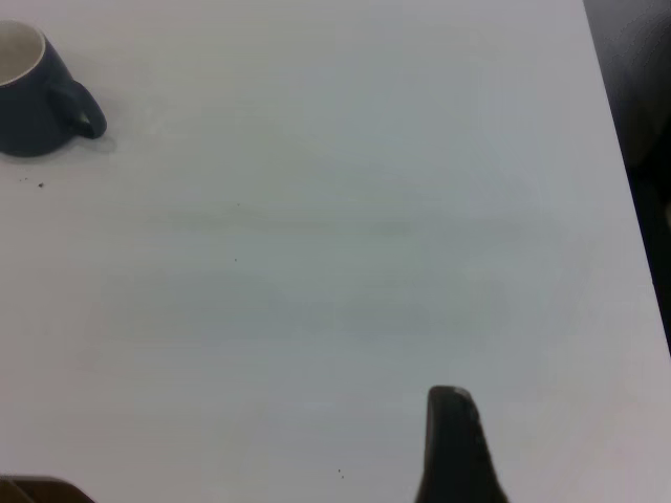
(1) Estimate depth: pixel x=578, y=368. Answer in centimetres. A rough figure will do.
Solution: 48 centimetres from the camera.
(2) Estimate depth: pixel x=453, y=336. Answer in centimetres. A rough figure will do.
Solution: 49 centimetres from the camera.
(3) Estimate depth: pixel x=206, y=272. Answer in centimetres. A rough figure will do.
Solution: 52 centimetres from the camera.
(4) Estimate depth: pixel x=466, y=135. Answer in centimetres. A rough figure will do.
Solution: 59 centimetres from the camera.
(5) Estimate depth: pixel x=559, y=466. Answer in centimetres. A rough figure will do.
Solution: 45 centimetres from the camera.
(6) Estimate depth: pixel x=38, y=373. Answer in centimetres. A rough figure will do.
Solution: 48 centimetres from the camera.
